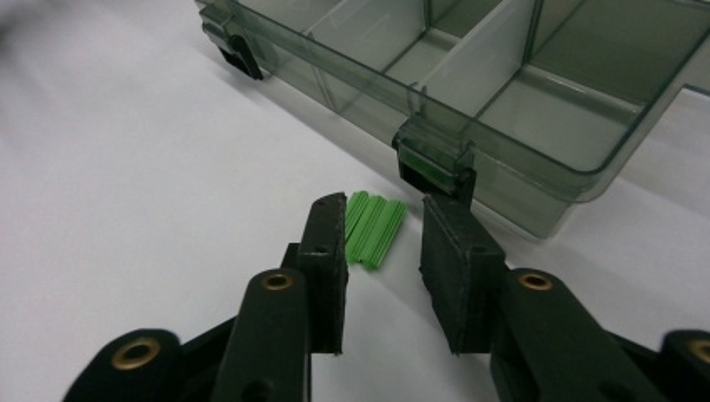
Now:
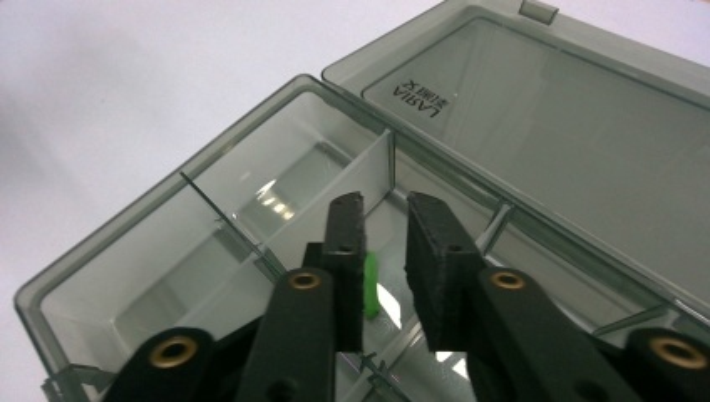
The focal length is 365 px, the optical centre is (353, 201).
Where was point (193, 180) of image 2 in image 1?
out of view
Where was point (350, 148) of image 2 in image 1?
out of view
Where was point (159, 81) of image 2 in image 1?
out of view
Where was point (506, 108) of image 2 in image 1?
out of view
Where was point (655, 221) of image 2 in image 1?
out of view
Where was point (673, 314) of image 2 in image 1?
out of view
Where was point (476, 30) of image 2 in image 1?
out of view
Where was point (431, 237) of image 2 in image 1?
on the gripper
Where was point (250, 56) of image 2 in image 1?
out of view
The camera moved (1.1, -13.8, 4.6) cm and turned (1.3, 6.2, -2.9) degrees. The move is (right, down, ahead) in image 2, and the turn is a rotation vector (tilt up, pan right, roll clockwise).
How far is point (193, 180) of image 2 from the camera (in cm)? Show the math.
Match in image 1: out of view, so can't triangulate
Depth by eye: about 13.3 cm
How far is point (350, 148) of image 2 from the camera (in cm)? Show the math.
Match in image 1: out of view, so can't triangulate
Depth by eye: about 18.0 cm
